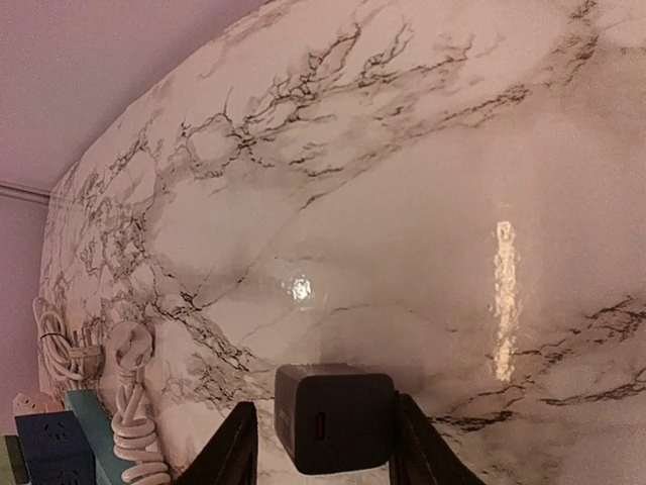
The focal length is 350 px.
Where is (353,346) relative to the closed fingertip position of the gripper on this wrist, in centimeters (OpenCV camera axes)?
(1.3, -1.4, 2.8)

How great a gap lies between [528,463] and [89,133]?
551 mm

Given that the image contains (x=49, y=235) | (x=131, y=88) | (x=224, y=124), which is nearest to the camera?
(x=224, y=124)

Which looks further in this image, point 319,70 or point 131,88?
point 131,88

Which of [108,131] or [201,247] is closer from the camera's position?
[201,247]

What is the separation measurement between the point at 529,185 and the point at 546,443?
78 millimetres

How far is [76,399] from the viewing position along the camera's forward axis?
0.264 meters

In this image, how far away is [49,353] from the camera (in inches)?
13.28

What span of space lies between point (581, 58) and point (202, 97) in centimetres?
22.0

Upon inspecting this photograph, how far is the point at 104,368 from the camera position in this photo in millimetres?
272

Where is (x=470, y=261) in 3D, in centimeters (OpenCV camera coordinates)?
(4.8, 0.7, 10.1)

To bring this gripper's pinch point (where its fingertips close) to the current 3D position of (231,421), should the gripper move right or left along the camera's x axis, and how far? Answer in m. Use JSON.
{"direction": "left", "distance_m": 0.022}

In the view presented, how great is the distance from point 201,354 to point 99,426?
182 millimetres

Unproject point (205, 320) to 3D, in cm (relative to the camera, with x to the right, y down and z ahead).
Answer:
(-5.9, 4.3, 17.8)

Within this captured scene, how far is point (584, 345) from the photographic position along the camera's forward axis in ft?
0.244

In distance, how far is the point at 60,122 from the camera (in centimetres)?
36.8

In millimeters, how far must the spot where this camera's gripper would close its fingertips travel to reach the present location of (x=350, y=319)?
40

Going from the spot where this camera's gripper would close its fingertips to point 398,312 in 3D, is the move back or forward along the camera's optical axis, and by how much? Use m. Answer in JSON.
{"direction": "forward", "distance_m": 0.019}

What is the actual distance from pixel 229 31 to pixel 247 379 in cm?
22.6

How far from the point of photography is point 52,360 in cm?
33.0

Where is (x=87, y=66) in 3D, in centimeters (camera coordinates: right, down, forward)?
(-22.5, -17.2, 26.5)

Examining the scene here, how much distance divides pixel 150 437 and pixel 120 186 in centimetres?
22.3

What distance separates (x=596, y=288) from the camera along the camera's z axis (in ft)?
0.246

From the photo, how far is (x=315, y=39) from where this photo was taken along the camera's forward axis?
0.520 ft

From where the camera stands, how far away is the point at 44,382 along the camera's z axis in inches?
19.98

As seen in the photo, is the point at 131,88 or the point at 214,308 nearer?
the point at 214,308

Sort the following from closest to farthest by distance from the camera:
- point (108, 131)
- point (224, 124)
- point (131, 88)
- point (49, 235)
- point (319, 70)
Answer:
1. point (319, 70)
2. point (224, 124)
3. point (131, 88)
4. point (108, 131)
5. point (49, 235)
